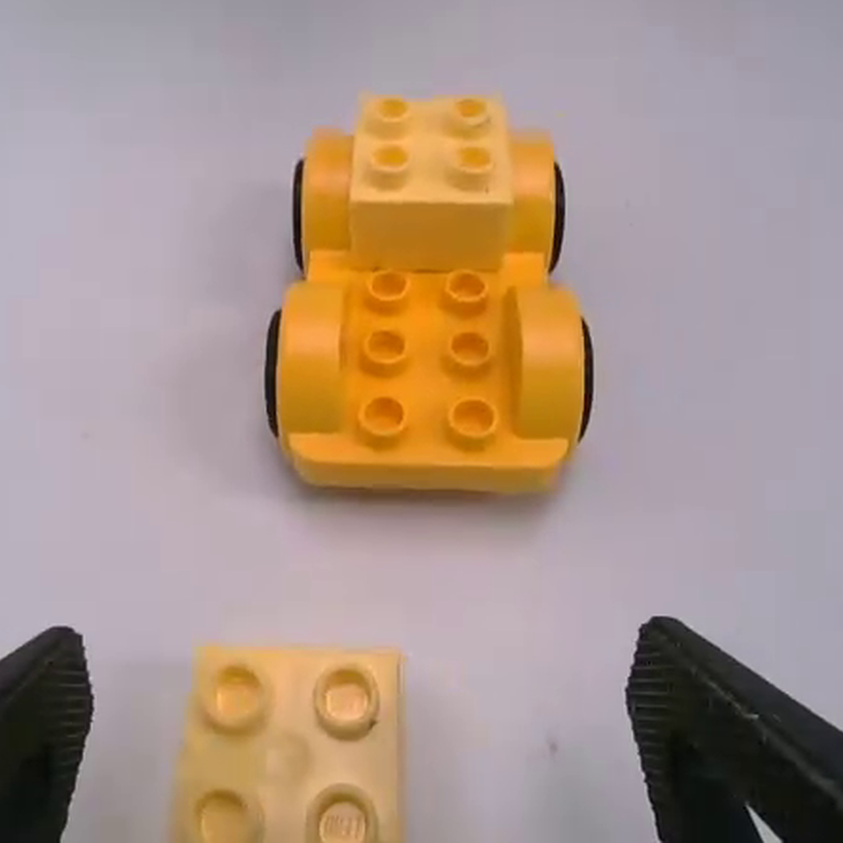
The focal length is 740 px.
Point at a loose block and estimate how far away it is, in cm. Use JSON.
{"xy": [288, 758], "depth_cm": 10.1}
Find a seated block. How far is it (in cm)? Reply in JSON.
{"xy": [431, 220], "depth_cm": 14.6}
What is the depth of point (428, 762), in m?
0.121
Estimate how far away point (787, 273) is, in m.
0.183
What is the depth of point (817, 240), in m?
0.189
